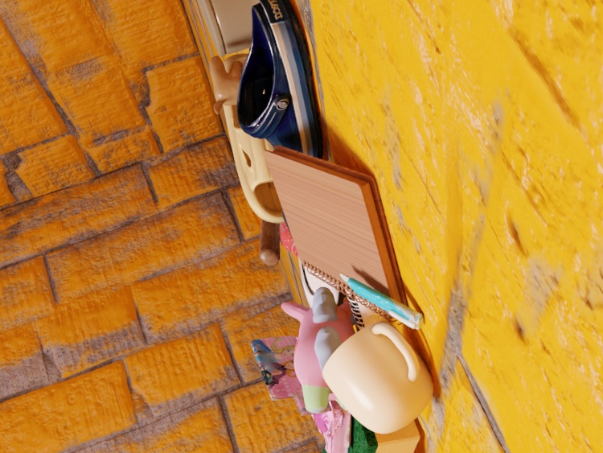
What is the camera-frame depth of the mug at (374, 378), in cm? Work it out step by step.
Edge pixels: (322, 377), (431, 377)
True size parallel to the image plane ≈ 11.6 cm
Apparent size = 431 - 322 = 109 px
Focal length ≈ 740 px
Depth = focal length × true size / apparent size = 740 × 11.6 / 109 = 78.8 cm
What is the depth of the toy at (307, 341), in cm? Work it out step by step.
Edge pixels: (292, 302), (316, 413)
True size parallel to the image plane ≈ 15.0 cm
Apparent size = √((316 - 292)² + (413 - 302)²) = 114 px
Depth = focal length × true size / apparent size = 740 × 15.0 / 114 = 97.4 cm
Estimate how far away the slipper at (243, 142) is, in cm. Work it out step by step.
Edge pixels: (227, 55), (265, 221)
True size parallel to the image plane ≈ 24.6 cm
Apparent size = √((265 - 227)² + (221 - 55)²) = 170 px
Depth = focal length × true size / apparent size = 740 × 24.6 / 170 = 107.1 cm
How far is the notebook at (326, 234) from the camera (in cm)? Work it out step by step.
Edge pixels: (266, 151), (403, 298)
True size parallel to the image plane ≈ 22.4 cm
Apparent size = √((403 - 266)² + (298 - 151)²) = 201 px
Depth = focal length × true size / apparent size = 740 × 22.4 / 201 = 82.5 cm
